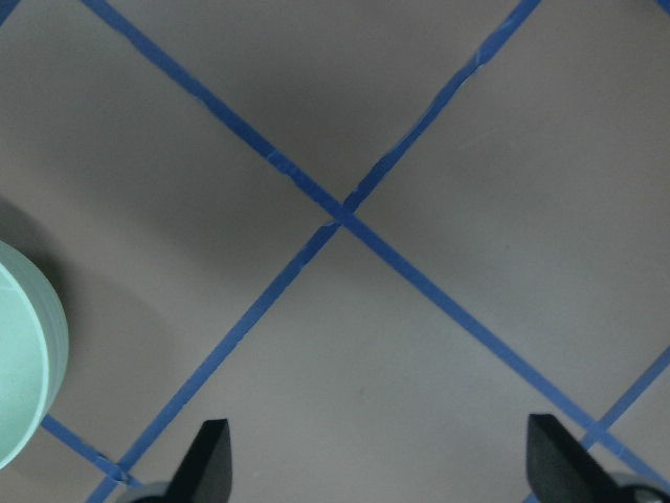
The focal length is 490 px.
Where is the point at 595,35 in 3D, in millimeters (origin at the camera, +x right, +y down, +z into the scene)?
(165, -140, 310)

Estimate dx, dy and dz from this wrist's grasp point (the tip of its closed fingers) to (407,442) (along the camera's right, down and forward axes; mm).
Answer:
(35, 72, 172)

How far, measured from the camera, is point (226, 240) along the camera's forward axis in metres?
0.311

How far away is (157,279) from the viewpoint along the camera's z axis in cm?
31.2

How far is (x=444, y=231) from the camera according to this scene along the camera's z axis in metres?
0.318

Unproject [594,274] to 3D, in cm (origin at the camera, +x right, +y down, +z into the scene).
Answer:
(17.2, 1.4, 32.5)

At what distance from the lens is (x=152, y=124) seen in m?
0.301

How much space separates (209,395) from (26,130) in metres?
0.202

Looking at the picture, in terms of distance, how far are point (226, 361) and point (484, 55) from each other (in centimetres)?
25.7

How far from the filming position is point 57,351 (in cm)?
26.2

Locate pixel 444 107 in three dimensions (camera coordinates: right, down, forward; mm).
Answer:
(68, -93, 309)

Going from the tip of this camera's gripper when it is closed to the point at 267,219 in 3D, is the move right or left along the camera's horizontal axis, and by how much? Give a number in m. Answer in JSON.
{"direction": "left", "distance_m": 0.057}

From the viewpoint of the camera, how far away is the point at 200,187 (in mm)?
306

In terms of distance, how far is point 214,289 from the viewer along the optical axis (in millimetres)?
314

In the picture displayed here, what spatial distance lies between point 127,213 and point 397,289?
0.179 m

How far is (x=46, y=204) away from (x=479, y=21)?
0.969 feet

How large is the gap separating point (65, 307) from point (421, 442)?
0.825ft

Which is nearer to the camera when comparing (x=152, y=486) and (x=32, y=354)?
(x=32, y=354)

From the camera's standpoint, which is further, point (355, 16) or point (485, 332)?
point (485, 332)

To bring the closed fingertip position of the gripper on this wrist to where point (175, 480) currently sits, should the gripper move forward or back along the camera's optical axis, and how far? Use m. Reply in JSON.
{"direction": "back", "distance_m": 0.047}

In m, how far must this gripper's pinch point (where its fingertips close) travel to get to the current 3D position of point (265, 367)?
0.173

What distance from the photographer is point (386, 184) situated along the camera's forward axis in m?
0.313

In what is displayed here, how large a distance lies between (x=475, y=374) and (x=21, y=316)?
296 mm

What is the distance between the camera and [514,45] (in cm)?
30.8
